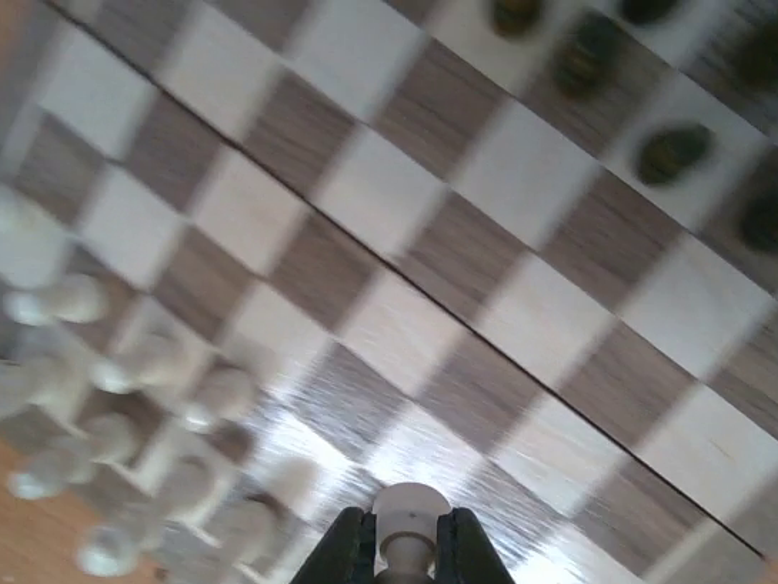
depth of the pawn at (150, 363)
(Unit: inches) Roughly is fine. Estimated at 7in.
To get my fingers lined up with the pawn at (150, 363), which way and how far do I move sideways (inches)? Roughly is fine. Probably 3in left.
